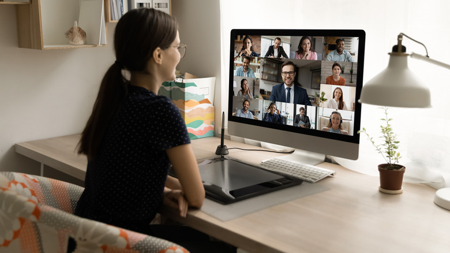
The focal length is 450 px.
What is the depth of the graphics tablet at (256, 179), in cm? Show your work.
Edges: (208, 197), (290, 176)
Physical size ≈ 29.4 cm
Size in the image = √((290 − 208)² + (197 − 176)²) = 85 px
Depth = focal length × physical size ÷ size in the image = 450 × 29.4 ÷ 85 = 155.6 cm
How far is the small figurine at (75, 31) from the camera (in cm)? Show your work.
Edges: (70, 28), (83, 44)
Physical size ≈ 10.0 cm
Size in the image = √((83 − 70)² + (44 − 28)²) = 21 px
Depth = focal length × physical size ÷ size in the image = 450 × 10.0 ÷ 21 = 214.3 cm
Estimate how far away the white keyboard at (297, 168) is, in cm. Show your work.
Edges: (264, 160), (332, 176)
Physical size ≈ 26.6 cm
Size in the image = √((332 − 264)² + (176 − 160)²) = 70 px
Depth = focal length × physical size ÷ size in the image = 450 × 26.6 ÷ 70 = 171.0 cm
